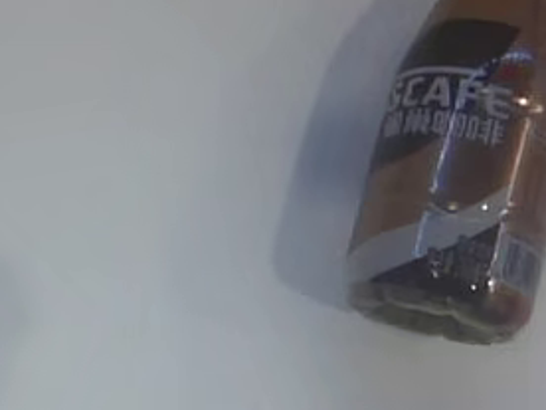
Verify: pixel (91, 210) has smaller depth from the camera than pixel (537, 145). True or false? false
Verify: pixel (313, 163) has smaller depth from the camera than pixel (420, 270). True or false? false
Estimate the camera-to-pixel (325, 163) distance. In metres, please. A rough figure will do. The depth is 0.33 m.
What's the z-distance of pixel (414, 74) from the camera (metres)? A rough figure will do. Its depth is about 0.29 m.
